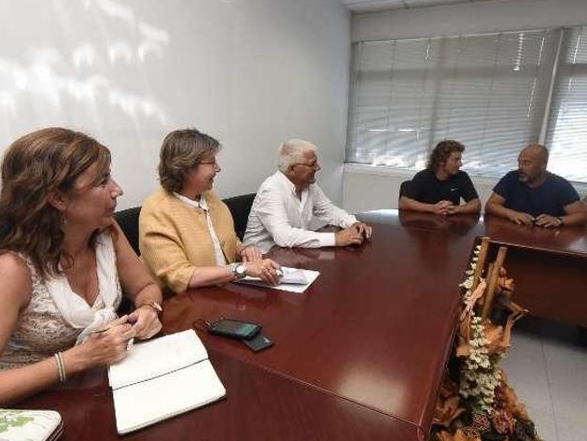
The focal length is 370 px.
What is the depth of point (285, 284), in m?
1.414
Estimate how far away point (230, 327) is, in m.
1.024
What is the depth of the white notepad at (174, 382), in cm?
81.4
